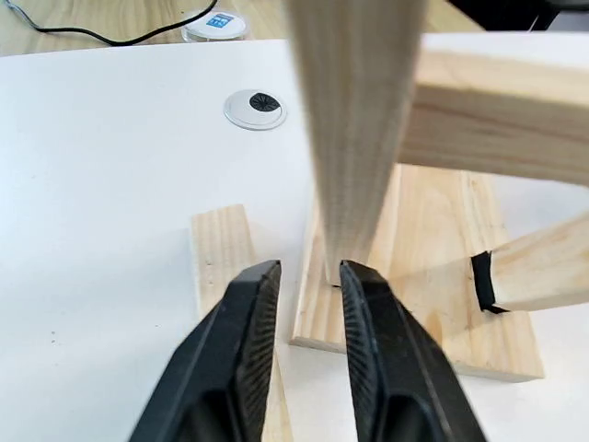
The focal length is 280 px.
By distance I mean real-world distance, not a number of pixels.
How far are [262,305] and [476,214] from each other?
198 mm

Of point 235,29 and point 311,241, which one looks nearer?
point 311,241

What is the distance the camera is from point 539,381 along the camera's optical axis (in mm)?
170

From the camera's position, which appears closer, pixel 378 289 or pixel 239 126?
pixel 378 289

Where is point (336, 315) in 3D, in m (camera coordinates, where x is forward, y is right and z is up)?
(0.163, 0.019, -0.042)

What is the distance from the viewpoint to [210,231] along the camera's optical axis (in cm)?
18.5

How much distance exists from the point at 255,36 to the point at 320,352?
1.295ft

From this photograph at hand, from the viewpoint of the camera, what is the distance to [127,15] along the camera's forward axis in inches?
14.41

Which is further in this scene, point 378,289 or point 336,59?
point 378,289

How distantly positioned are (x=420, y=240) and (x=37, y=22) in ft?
1.737

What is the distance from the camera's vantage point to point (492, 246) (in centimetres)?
19.5

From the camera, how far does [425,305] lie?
16.7 cm

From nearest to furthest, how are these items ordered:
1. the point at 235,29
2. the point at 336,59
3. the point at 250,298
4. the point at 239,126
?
the point at 336,59 < the point at 250,298 < the point at 239,126 < the point at 235,29

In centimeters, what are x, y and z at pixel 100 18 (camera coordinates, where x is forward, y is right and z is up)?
(35.7, -26.3, 29.1)

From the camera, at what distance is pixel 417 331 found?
6.3cm

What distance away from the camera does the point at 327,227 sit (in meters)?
0.096

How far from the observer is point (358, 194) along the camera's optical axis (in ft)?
0.247

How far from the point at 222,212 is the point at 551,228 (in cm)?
18.9

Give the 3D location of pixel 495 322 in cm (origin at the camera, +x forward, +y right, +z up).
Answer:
(16.7, 11.4, -4.7)

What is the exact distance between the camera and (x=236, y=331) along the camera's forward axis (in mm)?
62

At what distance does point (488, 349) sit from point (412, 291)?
0.051 metres

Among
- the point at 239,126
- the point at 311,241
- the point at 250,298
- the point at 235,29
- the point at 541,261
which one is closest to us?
the point at 250,298

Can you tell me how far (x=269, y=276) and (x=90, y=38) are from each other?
1.440ft
